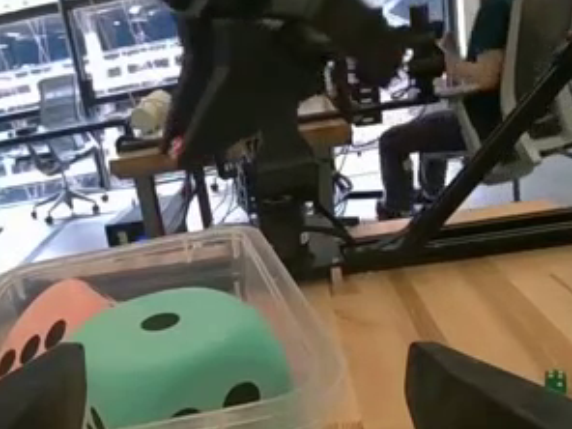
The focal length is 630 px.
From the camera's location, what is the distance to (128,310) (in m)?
0.278

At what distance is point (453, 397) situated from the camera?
0.093 metres

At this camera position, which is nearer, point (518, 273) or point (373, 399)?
point (373, 399)

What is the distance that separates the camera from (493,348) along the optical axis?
1.759ft

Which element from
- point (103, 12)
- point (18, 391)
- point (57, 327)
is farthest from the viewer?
point (103, 12)

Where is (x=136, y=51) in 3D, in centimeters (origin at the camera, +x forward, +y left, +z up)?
(418.3, 101.4, 109.4)

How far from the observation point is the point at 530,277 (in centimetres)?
66.7

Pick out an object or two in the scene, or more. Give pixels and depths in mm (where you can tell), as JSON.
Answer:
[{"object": "desk", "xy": [321, 134]}, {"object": "bin", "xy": [213, 254], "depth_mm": 439}]

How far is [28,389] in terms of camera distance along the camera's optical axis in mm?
78

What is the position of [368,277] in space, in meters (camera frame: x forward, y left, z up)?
(0.723, -0.090, -0.072)

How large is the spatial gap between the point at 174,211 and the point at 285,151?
75.93 inches

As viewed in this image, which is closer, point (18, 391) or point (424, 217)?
point (18, 391)

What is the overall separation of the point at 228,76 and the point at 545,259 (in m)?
0.519

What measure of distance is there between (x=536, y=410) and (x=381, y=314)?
0.556 meters

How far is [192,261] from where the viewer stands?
0.438 metres

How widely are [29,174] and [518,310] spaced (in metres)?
4.215

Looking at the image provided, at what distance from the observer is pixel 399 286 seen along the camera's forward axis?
0.688 metres

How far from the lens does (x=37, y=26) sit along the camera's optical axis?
13.512 feet
